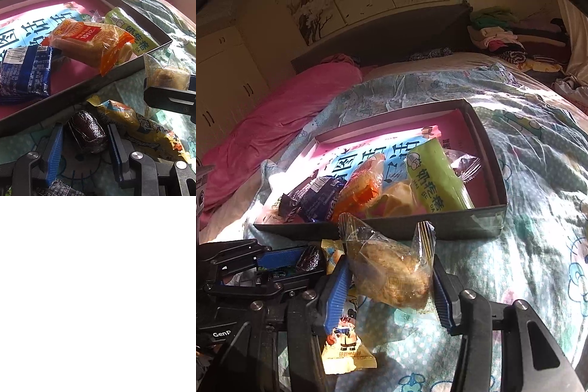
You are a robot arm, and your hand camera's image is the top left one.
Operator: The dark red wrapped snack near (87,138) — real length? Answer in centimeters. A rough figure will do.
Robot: 4 cm, roughly.
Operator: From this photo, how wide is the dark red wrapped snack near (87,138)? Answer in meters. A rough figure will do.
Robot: The dark red wrapped snack near (87,138): about 0.02 m.
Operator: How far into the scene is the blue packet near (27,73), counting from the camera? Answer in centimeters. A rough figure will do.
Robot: The camera is 13 cm from the blue packet near (27,73).
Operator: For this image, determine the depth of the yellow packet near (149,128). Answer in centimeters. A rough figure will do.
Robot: Somewhere near 11 cm.
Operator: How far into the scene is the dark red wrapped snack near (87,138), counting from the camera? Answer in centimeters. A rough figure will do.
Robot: Roughly 10 cm.
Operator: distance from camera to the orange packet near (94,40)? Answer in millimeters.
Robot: Depth: 131 mm.
